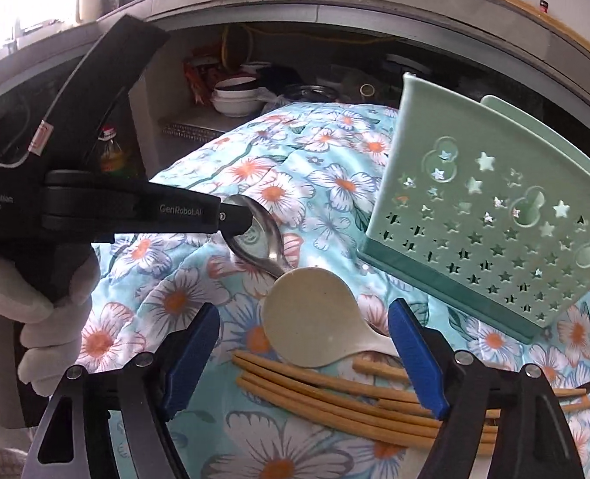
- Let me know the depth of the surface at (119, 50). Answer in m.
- 0.073m
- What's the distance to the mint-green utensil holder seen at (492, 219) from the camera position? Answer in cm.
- 12.7cm
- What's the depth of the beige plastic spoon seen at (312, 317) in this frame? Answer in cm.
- 15.0cm
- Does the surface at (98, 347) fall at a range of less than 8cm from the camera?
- No
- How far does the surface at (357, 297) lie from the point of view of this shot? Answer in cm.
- 17.4cm
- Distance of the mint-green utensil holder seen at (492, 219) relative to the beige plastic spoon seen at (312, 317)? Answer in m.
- 0.124m
